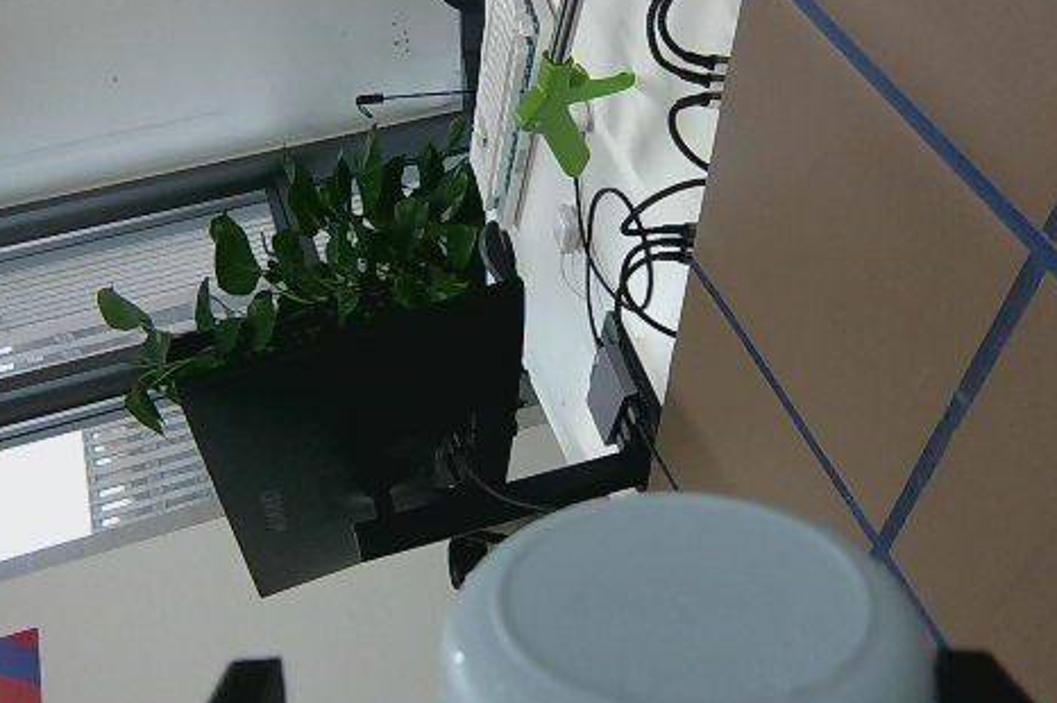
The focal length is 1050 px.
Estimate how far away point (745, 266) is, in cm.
66.5
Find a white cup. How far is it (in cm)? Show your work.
Position in the image: (679, 665)
Opposite edges: (443, 667), (931, 667)
Size in pixels = 931 - 443 = 488 px
True size ≈ 5.8 cm
Depth = focal length × true size / size in pixels = 1050 × 5.8 / 488 = 12.5 cm
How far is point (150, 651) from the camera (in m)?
2.43
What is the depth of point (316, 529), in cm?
112.5
